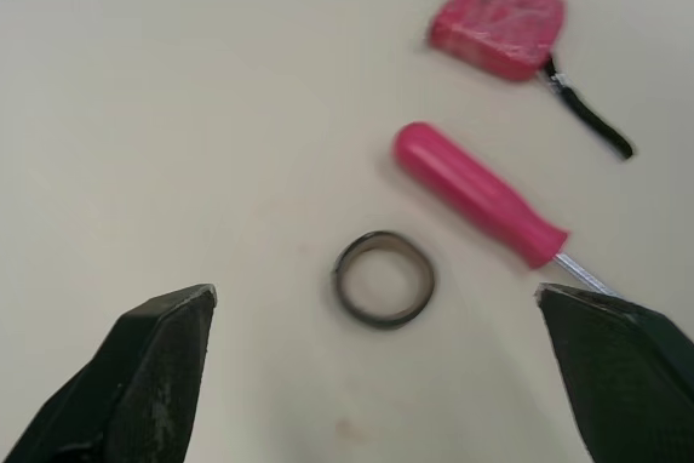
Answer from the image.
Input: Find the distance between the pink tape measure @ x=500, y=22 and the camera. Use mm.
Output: The camera is 235 mm from the pink tape measure @ x=500, y=22.
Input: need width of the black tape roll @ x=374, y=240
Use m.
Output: Maybe 0.041 m.
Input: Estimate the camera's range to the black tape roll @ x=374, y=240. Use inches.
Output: Its depth is about 8.3 in.
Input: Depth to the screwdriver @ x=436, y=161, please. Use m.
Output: Its depth is about 0.206 m.
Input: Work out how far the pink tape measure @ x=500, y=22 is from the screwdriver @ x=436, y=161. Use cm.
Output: Straight line: 9.0 cm.
